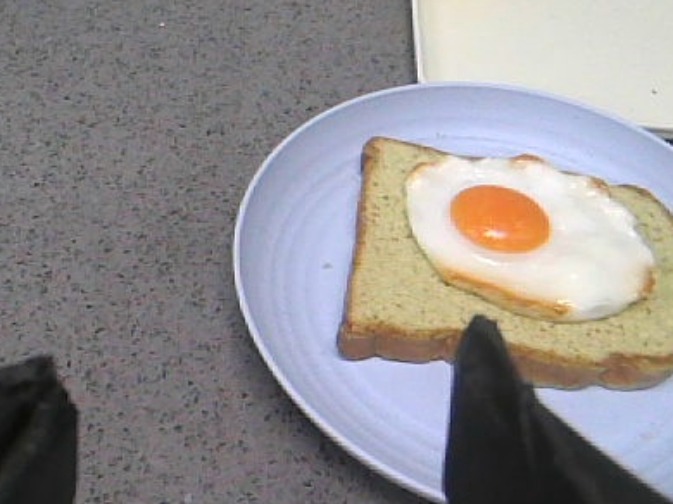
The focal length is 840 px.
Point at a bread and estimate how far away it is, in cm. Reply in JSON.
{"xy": [402, 315], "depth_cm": 32.6}
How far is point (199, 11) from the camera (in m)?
0.505
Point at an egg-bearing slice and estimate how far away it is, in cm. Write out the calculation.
Location: (537, 237)
Endpoints: (415, 238), (641, 238)
Size in the image = 641 − 415 = 226 px
Physical size ≈ 9.2 cm
Distance from the camera = focal length × physical size / size in the image = 840 × 9.2 / 226 = 34.2 cm
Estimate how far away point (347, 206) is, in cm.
38.7
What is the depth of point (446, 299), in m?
0.331
